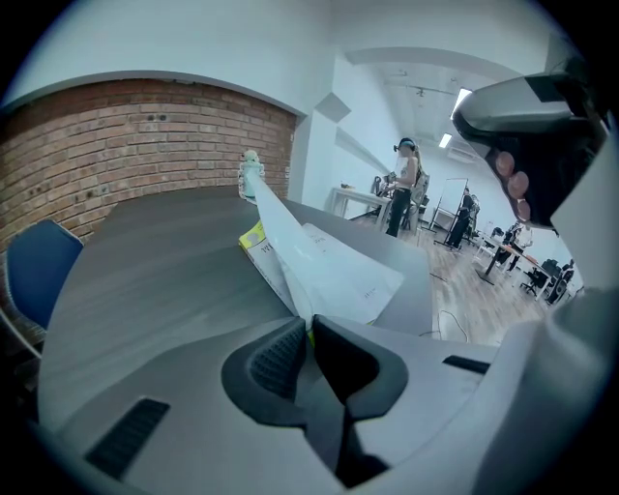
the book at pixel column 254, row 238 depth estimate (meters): 0.300
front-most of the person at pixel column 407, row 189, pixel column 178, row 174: pixel column 178, row 174
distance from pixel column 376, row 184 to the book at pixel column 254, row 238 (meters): 4.676
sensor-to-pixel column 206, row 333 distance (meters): 0.129
